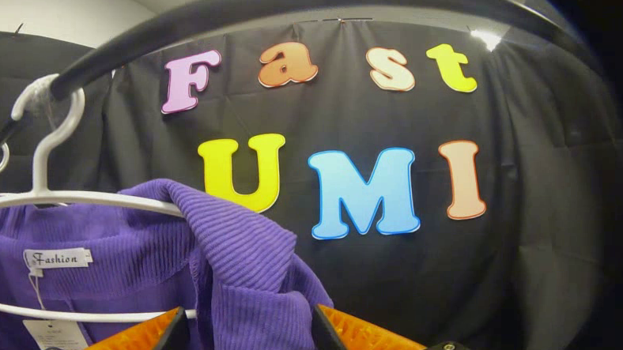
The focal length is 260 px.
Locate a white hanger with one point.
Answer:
[58, 197]

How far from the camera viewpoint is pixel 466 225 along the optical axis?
75.5 centimetres

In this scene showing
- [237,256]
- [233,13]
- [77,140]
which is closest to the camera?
[233,13]

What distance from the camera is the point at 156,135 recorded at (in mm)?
841

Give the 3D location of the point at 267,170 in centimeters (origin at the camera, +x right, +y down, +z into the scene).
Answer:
(-14.5, -1.8, 83.2)

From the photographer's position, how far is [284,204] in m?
0.812

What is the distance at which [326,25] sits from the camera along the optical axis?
0.911 metres

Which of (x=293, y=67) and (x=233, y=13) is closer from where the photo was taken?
(x=233, y=13)

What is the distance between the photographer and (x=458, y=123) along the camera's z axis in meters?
0.808

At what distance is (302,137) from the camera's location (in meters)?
0.844

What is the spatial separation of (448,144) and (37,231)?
98.9 cm

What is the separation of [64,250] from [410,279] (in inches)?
35.24

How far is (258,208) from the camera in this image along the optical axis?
815 millimetres

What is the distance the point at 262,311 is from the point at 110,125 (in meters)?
1.109

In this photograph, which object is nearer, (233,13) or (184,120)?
(233,13)

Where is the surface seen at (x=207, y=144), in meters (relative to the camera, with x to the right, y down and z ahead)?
(-0.368, -0.132, 0.848)

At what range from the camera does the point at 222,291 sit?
0.105 metres

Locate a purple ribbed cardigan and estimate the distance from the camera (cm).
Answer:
(232,276), 10.7 cm

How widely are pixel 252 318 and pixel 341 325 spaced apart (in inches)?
1.91

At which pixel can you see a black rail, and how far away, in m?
(248,3), 0.069 m
